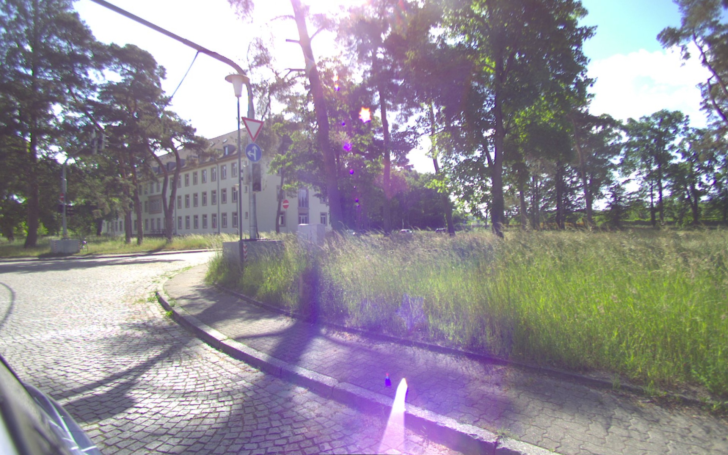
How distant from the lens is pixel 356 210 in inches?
1882

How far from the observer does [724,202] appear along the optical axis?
75451 mm

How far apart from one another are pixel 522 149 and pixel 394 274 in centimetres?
1898

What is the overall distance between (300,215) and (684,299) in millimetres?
54523

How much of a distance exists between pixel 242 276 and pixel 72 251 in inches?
943

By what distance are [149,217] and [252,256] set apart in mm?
74299

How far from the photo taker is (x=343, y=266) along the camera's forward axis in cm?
667

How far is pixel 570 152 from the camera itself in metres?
17.4

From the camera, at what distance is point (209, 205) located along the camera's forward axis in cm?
5879

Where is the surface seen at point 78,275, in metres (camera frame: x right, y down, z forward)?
(-10.13, 1.73, 13.69)

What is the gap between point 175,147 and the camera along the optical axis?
3105 cm

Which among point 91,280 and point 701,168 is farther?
point 701,168

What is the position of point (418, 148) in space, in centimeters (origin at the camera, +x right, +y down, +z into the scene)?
(319, -404, 2016)

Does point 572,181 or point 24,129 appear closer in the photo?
point 24,129

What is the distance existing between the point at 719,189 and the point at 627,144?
1884 cm

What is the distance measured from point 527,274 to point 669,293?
1.26 m

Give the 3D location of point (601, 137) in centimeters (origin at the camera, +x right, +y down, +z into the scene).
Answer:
(2729, -968, 4248)

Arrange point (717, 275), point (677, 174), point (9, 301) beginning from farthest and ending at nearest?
point (677, 174), point (9, 301), point (717, 275)

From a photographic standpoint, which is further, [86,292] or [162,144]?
[162,144]

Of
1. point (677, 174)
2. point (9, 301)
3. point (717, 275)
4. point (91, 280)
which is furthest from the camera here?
point (677, 174)

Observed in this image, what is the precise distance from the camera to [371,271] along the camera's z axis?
621 cm

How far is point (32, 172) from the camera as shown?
28.3m

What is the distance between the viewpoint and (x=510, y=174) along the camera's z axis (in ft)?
67.8
